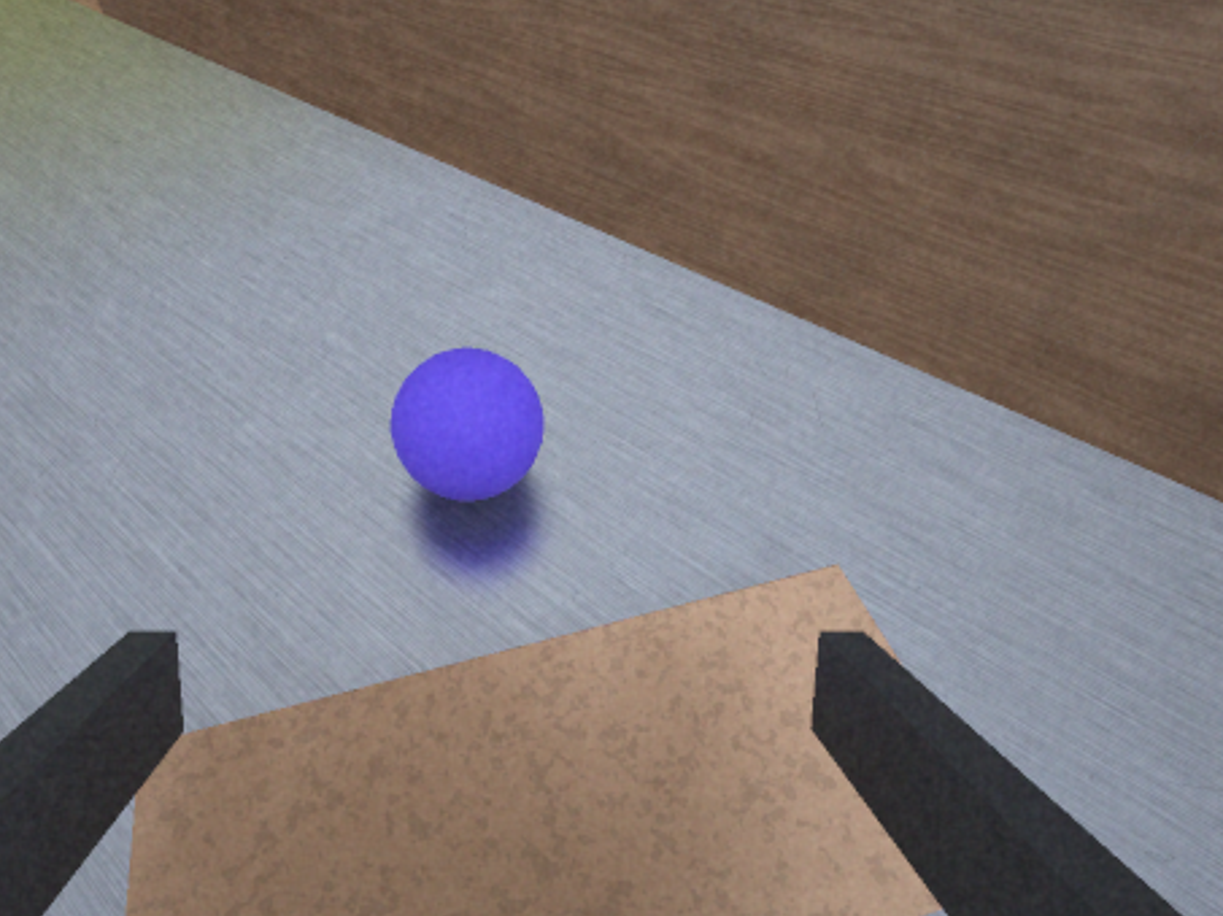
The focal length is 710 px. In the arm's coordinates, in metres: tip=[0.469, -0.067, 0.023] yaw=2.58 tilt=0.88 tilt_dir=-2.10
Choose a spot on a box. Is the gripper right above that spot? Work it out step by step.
Box: pixel (541, 787)
Spot straight below the gripper: (511, 789)
Offset right in the image ≈ 0.008 m
Offset up in the image ≈ 0.001 m
Image right, in the arm's axes = (cos(yaw), sin(yaw)) = (cos(2.58), sin(2.58)) = (-0.846, 0.533)
Image up, in the arm's axes = (-sin(yaw), cos(yaw)) = (-0.533, -0.846)
Move = offset right · image right + offset up · image up = 0.008 · (-0.846, 0.533) + 0.001 · (-0.533, -0.846) = (-0.007, 0.003) m
New position = tip + move = (0.469, -0.067) + (-0.007, 0.003) = (0.462, -0.064) m
Distance to move = √((-0.007)² + 0.003²) = 0.008 m
Lined up (within 0.02 m)? 0.008 < 0.02, so yes
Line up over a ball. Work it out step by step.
Ball: pixel (468, 425)
Spot straight below the gripper: (511, 789)
Offset right in the image ≈ -0.014 m
Offset up in the image ≈ 0.109 m
Image right, in the arm's axes = (cos(yaw), sin(yaw)) = (cos(2.58), sin(2.58)) = (-0.846, 0.533)
Image up, in the arm's axes = (-sin(yaw), cos(yaw)) = (-0.533, -0.846)
Move = offset right · image right + offset up · image up = -0.014 · (-0.846, 0.533) + 0.109 · (-0.533, -0.846) = (-0.046, -0.100) m
New position = tip + move = (0.469, -0.067) + (-0.046, -0.100) = (0.423, -0.167) m
Distance to move = √((-0.046)² + (-0.100)²) = 0.110 m
Lined up already (within 0.02 m)? 0.110 ≥ 0.02, so no
